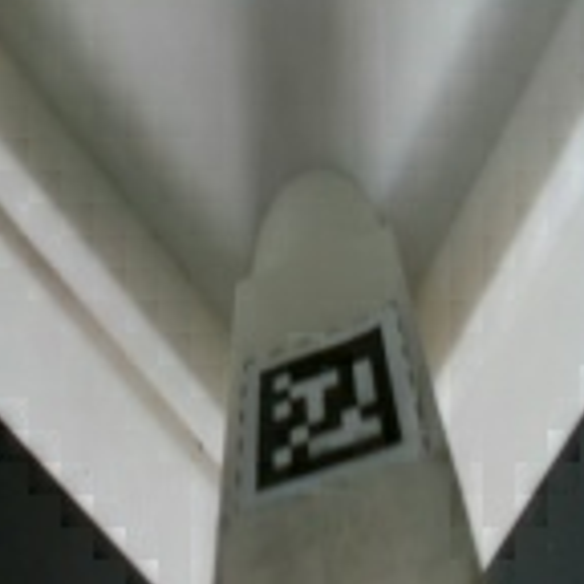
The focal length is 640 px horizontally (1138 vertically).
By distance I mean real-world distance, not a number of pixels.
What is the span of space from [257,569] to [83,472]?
2.91 inches

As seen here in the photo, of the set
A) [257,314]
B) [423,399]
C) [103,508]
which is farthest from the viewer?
[103,508]

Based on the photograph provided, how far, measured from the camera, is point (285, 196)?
146 mm

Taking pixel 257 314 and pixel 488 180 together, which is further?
pixel 488 180

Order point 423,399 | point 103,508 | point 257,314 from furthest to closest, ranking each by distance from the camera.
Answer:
point 103,508 → point 257,314 → point 423,399

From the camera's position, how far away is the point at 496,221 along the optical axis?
0.440 feet

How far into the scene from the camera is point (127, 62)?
0.14 metres

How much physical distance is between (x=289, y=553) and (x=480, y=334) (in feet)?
0.22

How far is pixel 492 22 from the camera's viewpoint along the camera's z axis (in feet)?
0.47

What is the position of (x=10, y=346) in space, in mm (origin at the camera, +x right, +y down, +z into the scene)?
(-58, 6, 130)

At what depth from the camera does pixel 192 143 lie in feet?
0.48

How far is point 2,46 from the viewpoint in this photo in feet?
0.46

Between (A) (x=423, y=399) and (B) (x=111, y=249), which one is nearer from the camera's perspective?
(A) (x=423, y=399)

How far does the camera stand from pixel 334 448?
85 mm

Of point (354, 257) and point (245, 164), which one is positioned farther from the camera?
point (245, 164)

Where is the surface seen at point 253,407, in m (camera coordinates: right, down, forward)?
(-0.006, 0.010, 0.096)

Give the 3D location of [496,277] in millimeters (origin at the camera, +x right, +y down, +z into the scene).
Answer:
(40, -2, 128)

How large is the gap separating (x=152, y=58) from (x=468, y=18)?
70 mm

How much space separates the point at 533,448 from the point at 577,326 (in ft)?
0.06

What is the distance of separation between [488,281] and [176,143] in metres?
0.07

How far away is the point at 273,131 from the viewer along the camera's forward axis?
0.482ft

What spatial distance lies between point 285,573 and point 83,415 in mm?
74

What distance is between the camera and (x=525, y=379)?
13.2cm
